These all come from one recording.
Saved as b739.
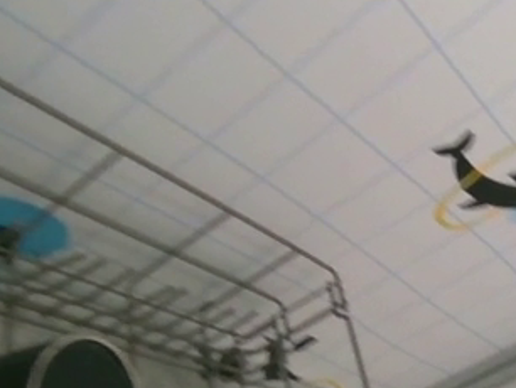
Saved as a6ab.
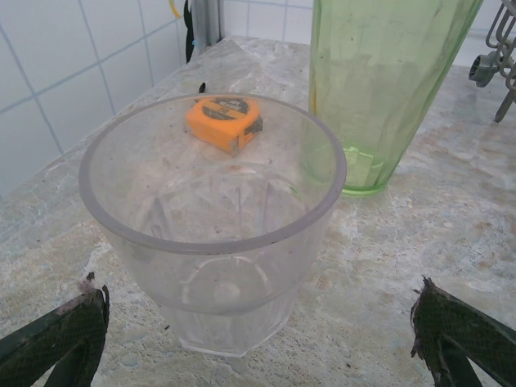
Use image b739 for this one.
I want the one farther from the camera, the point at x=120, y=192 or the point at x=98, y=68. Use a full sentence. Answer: Between the point at x=120, y=192 and the point at x=98, y=68, the more distant from the lens is the point at x=120, y=192.
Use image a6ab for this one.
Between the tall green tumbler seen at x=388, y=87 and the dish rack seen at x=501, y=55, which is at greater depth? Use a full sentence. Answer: Comparing the dish rack seen at x=501, y=55 and the tall green tumbler seen at x=388, y=87, the more distant object is the dish rack.
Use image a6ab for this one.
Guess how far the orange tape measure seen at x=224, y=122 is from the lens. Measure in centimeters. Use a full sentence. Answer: The orange tape measure seen at x=224, y=122 lies at roughly 14.0 cm from the camera.
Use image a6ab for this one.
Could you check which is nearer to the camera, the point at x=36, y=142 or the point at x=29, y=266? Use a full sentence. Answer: Weighing the point at x=36, y=142 against the point at x=29, y=266 for camera distance, the nearer is the point at x=29, y=266.
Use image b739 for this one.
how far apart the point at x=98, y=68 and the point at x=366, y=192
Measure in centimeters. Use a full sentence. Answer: The 3D distance between the point at x=98, y=68 and the point at x=366, y=192 comes to 25.2 cm.
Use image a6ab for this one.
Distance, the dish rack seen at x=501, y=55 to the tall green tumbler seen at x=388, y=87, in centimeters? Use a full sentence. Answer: The distance from the dish rack seen at x=501, y=55 to the tall green tumbler seen at x=388, y=87 is 27.7 cm.
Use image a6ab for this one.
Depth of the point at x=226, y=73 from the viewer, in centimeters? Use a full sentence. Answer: Measured from the camera, the point at x=226, y=73 is 37.7 cm away.
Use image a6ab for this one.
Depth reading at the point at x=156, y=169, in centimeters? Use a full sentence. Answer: Looking through the camera, the point at x=156, y=169 is about 13.7 cm away.
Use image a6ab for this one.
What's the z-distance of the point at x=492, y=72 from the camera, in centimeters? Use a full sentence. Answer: Relative to the camera, the point at x=492, y=72 sits at a depth of 33.1 cm.
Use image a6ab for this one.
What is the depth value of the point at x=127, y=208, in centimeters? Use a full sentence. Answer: The estimated depth of the point at x=127, y=208 from the camera is 12.3 cm.
